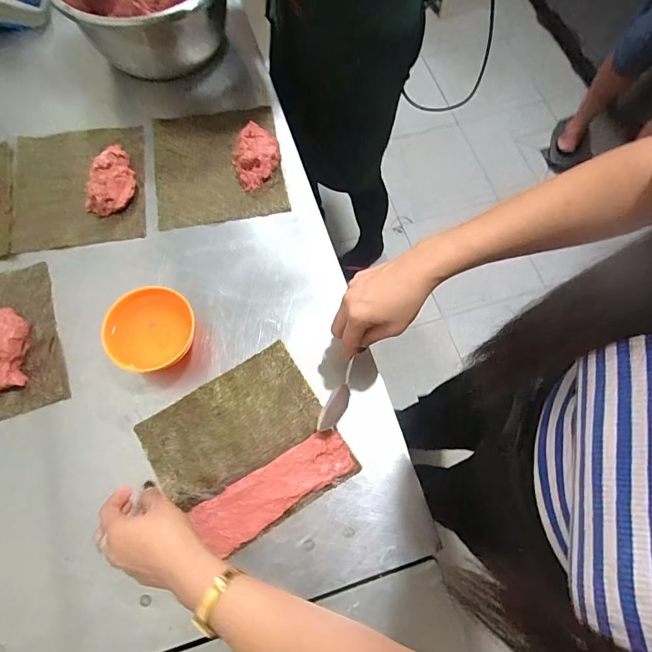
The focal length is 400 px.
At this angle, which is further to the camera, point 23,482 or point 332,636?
point 23,482

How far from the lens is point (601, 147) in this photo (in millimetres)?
1523

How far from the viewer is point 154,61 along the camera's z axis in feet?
2.115

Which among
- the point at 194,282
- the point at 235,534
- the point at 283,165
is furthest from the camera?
the point at 283,165

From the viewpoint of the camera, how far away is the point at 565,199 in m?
0.351

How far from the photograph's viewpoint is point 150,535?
338mm

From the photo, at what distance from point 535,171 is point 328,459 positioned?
1.805 meters

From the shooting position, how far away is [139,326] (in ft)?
1.558

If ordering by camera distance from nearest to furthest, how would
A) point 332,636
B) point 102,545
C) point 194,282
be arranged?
1. point 332,636
2. point 102,545
3. point 194,282

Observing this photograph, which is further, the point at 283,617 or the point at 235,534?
the point at 235,534

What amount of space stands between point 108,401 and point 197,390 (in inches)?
4.22

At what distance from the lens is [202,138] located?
2.088 ft

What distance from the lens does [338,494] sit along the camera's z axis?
442 mm

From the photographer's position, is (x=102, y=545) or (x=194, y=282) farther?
(x=194, y=282)

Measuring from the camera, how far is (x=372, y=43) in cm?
82.7

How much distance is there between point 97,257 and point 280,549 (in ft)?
1.454

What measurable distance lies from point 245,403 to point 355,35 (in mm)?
752

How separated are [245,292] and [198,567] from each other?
1.093ft

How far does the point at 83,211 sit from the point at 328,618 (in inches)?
23.31

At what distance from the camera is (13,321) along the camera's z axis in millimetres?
499

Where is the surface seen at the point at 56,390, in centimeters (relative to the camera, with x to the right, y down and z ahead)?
(-32.7, 7.9, 48.5)

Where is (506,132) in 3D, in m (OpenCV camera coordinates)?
(0.736, -0.783, 1.709)

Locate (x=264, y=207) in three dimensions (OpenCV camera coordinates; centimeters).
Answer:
(-8.9, -16.8, 59.1)
